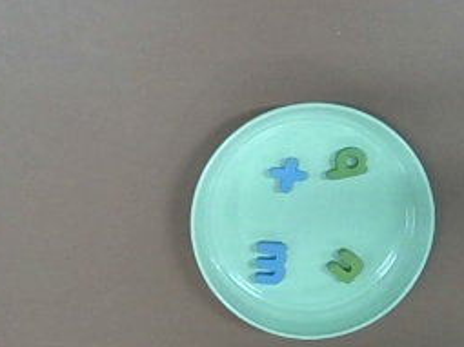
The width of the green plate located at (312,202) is twenty centimetres.
